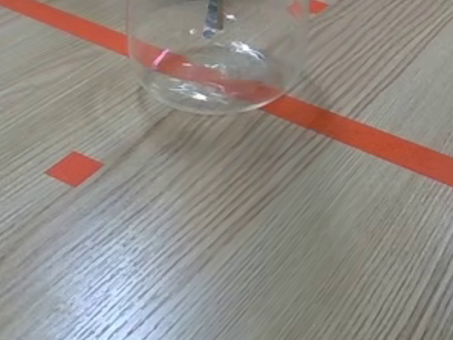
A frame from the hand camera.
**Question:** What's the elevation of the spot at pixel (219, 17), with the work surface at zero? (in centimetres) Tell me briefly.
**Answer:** It's 5.5 cm up.

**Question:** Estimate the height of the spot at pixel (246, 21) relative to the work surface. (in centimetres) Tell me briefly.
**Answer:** It's 5.2 cm up.

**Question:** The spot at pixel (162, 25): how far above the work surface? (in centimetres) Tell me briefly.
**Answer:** Its height is 5.0 cm.

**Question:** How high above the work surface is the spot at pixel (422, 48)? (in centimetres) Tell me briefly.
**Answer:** Its height is 0.0 cm.

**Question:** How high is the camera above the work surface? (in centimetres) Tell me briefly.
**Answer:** It's 17.7 cm up.

